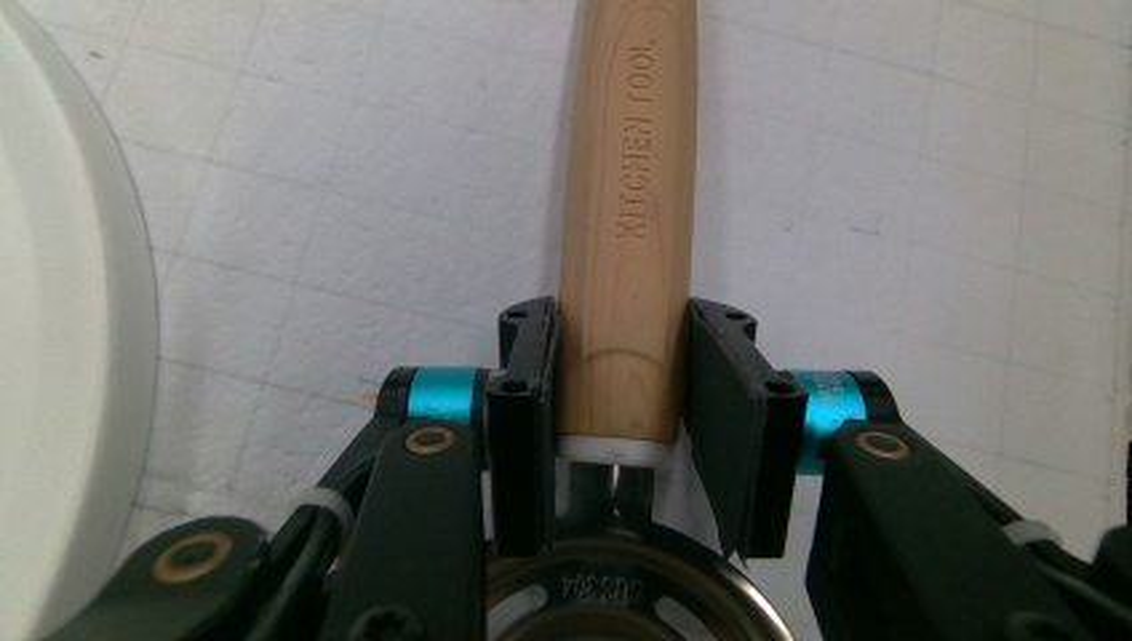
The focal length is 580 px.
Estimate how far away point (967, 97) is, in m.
0.13
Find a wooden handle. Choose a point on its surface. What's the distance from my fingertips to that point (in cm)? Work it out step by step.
Where the fingertips would meet: at (619, 353), depth: about 11.2 cm
Wooden handle: at (626, 236), depth: about 8.8 cm
Ahead = object depth - fingertip depth = 8.8 - 11.2 = -2.4 cm
Right of the fingertips: about -0.1 cm
Down from the fingertips: about -1.9 cm
Distance = sqrt(ahead^2 + right^2 + down^2) = sqrt((-2.4)^2 + (-0.1)^2 + (-1.9)^2) = 3.1 cm
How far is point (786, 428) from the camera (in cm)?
6.8
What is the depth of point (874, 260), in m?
0.12
